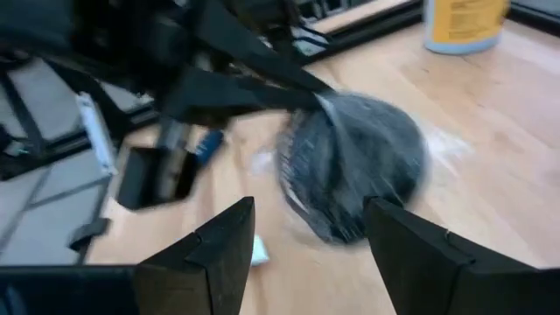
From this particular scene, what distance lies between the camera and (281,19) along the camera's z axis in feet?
1.62

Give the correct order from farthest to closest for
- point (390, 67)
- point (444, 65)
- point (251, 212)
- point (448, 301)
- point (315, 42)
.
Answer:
1. point (315, 42)
2. point (390, 67)
3. point (444, 65)
4. point (251, 212)
5. point (448, 301)

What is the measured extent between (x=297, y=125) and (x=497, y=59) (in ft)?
1.37

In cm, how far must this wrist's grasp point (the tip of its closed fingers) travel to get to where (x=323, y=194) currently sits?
3.1

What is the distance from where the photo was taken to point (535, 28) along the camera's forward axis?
1.399 ft

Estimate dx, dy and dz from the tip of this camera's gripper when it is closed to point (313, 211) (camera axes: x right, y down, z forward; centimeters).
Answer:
(0.6, 0.7, 3.2)

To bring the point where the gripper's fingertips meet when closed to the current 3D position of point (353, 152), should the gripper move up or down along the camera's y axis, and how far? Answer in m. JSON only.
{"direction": "up", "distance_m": 0.022}

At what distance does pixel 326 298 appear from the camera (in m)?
0.26

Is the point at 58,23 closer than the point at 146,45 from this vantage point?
Yes

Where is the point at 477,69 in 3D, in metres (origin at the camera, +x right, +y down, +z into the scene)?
(0.285, -0.130, 0.406)

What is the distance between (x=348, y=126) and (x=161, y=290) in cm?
11.3

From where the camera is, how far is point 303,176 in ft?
0.48

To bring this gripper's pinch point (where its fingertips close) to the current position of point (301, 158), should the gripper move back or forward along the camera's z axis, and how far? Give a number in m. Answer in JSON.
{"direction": "forward", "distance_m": 0.038}

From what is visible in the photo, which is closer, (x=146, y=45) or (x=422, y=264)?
(x=422, y=264)

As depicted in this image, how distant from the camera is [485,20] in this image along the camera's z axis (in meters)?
0.40

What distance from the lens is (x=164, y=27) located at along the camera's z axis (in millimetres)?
142

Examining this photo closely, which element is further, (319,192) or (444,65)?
(444,65)

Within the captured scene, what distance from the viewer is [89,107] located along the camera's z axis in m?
0.50

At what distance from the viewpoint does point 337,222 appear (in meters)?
0.14

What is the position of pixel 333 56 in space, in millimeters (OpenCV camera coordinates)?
(104, -201, 551)

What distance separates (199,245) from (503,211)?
0.30 meters

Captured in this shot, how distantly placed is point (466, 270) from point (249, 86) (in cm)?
12.2

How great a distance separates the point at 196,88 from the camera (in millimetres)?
143

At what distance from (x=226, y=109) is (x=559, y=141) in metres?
0.35

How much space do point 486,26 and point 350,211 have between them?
440 mm

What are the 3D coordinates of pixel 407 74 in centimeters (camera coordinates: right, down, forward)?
(20.0, -13.4, 44.5)

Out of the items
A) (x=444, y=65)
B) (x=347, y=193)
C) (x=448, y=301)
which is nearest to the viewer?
(x=448, y=301)
